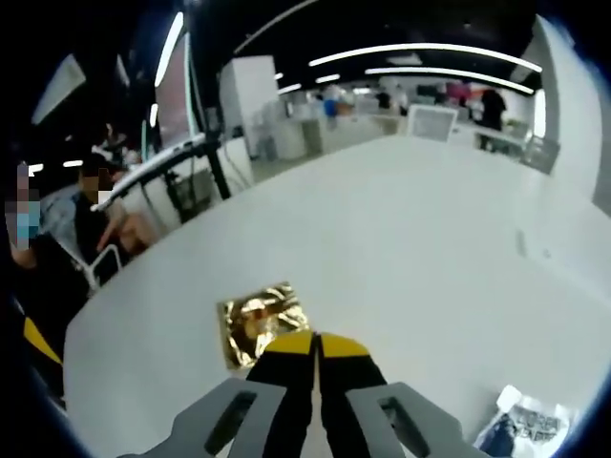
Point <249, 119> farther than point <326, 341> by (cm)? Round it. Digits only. 319
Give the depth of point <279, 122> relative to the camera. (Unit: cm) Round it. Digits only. 295
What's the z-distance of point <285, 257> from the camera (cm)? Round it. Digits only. 19
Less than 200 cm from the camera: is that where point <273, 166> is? No
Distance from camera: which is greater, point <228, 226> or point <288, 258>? point <228, 226>
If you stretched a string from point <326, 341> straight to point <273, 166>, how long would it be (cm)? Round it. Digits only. 327
